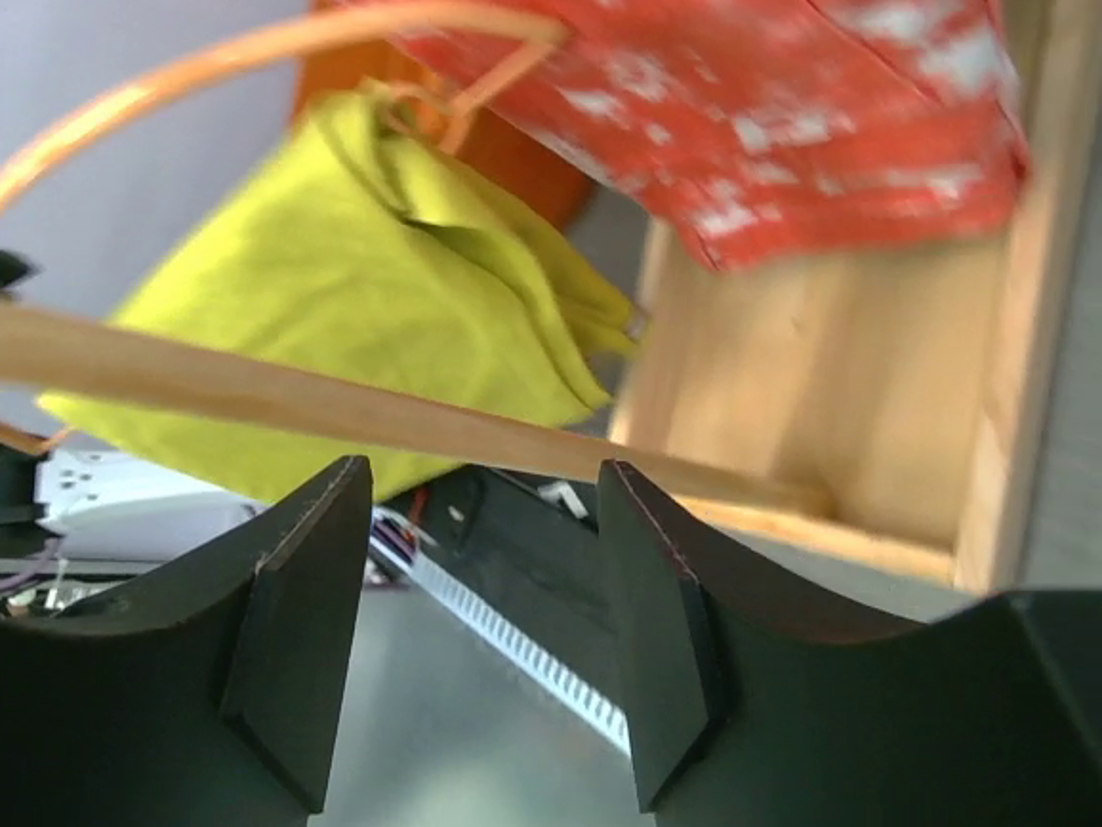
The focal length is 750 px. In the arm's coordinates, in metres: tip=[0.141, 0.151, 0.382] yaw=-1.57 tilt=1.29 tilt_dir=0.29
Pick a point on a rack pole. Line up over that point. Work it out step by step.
Rack pole: pixel (264, 387)
Going straight down, the gripper lands at: (942, 549)
Offset right in the picture ≈ -0.059 m
Offset up in the picture ≈ 0.024 m
Picture right, in the arm's axes = (cos(yaw), sin(yaw)) = (cos(-1.57), sin(-1.57)) = (0.001, -1.000)
Picture up, in the arm's axes = (-sin(yaw), cos(yaw)) = (1.000, 0.001)
Move = offset right × picture right + offset up × picture up = -0.059 × (0.001, -1.000) + 0.024 × (1.000, 0.001) = (0.024, 0.059) m
Target = tip + move = (0.141, 0.151) + (0.024, 0.059) = (0.165, 0.210) m
Distance to move = √(0.024² + 0.059²) = 0.064 m
Lined up before moving (within 0.02 m)? 0.064 ≥ 0.02, so no
